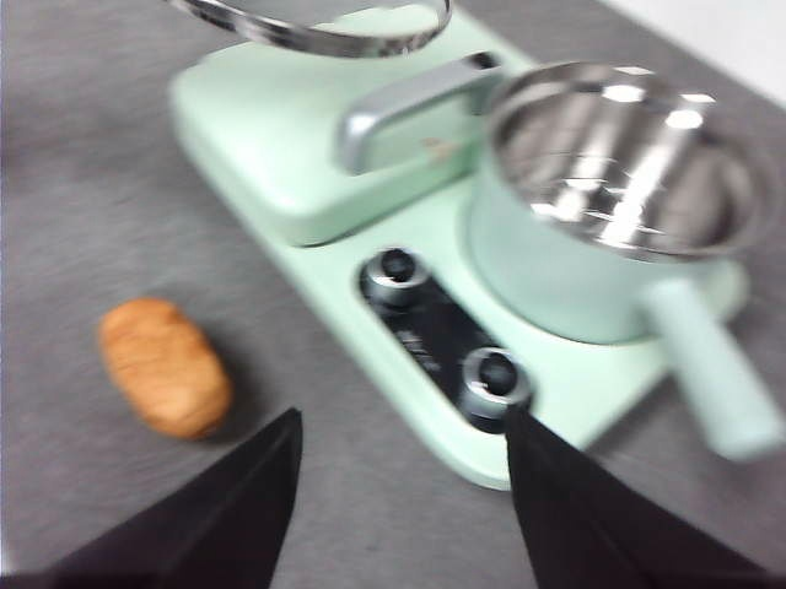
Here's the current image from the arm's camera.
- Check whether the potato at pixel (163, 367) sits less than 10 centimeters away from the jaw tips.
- no
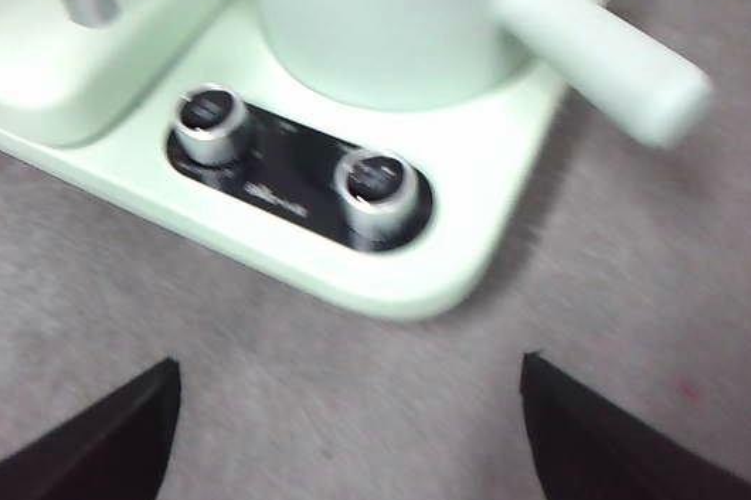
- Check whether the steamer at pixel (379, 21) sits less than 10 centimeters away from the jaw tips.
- no
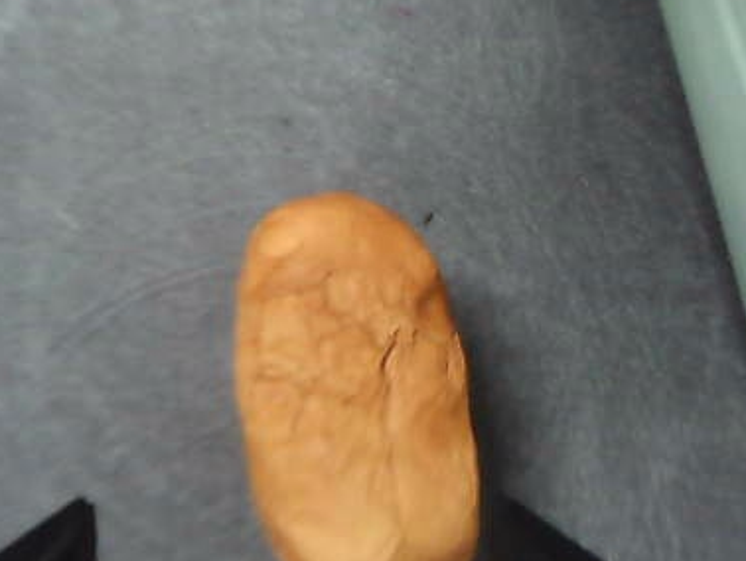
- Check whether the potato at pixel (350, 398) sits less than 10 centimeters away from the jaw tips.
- yes
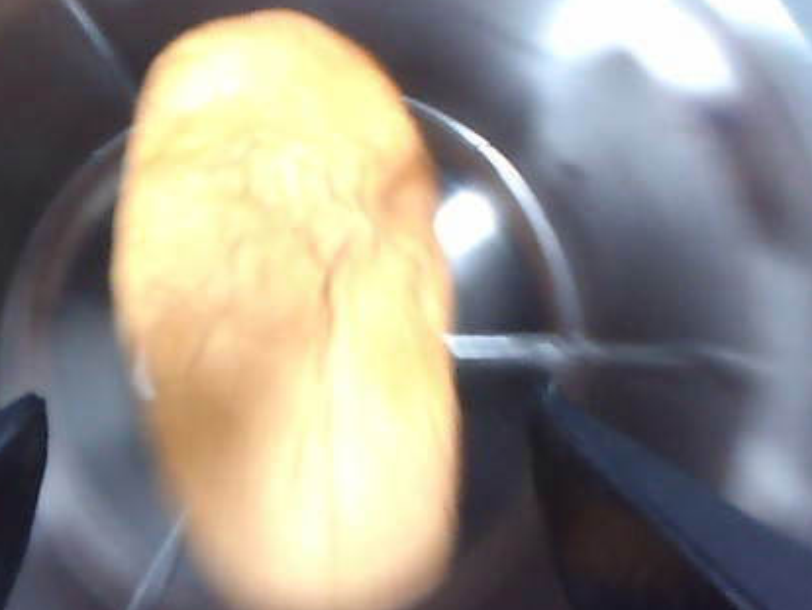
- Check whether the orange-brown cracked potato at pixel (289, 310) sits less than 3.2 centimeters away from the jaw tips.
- yes
